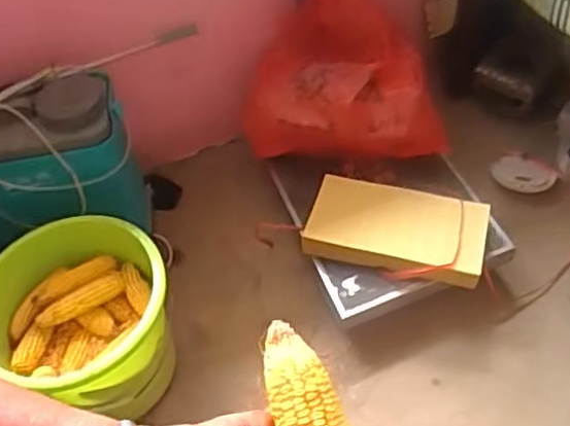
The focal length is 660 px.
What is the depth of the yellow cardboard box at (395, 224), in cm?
145.2
